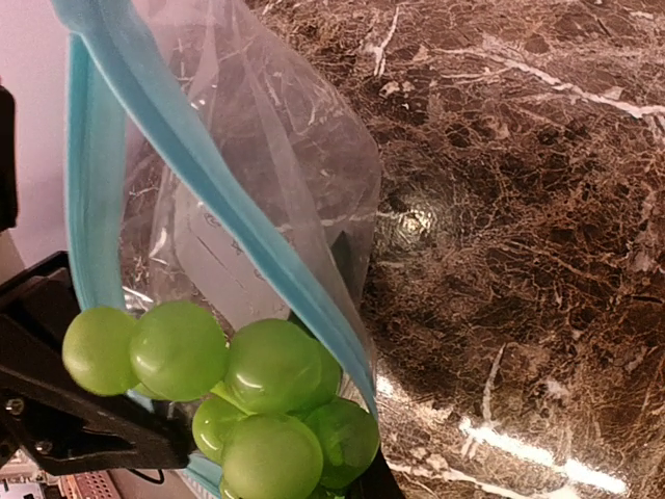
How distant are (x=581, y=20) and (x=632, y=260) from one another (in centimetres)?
15.3

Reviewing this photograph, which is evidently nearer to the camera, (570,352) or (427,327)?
(570,352)

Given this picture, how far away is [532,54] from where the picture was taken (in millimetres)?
175

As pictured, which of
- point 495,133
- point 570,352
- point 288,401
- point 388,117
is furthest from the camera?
point 388,117

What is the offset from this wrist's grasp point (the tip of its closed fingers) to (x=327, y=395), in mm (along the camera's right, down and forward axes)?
(1, -20, -19)

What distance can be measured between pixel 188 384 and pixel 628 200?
0.677ft

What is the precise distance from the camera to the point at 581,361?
144 mm

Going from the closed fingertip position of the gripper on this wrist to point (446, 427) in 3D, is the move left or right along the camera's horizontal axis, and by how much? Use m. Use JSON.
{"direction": "right", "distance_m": 0.073}

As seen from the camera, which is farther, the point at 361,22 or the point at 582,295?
the point at 361,22

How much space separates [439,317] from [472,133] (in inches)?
4.50

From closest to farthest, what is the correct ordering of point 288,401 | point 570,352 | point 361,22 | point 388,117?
point 288,401 < point 570,352 < point 388,117 < point 361,22

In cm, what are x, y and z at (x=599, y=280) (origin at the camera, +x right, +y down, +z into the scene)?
(14.2, 1.5, 14.5)

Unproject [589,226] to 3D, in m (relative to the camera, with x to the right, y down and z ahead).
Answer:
(0.140, -0.013, 0.151)

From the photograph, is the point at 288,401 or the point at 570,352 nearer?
the point at 288,401

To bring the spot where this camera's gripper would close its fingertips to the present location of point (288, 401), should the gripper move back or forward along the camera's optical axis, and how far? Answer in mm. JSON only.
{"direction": "back", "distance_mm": 26}

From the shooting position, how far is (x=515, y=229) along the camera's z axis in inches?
6.99

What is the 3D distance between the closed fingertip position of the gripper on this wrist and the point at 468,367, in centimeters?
12.4

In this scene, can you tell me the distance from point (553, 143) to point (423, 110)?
91 mm

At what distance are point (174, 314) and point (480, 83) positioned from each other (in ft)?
0.722

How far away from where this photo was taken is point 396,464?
70 millimetres

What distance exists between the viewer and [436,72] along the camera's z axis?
0.218 m

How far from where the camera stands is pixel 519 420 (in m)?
0.160

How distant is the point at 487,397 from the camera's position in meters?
0.174

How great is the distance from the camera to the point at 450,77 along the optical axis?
0.694 feet

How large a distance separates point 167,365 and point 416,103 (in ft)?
0.743

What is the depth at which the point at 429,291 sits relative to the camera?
8.15 inches

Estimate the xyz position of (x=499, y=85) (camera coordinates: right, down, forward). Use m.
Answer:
(0.111, -0.103, 0.189)
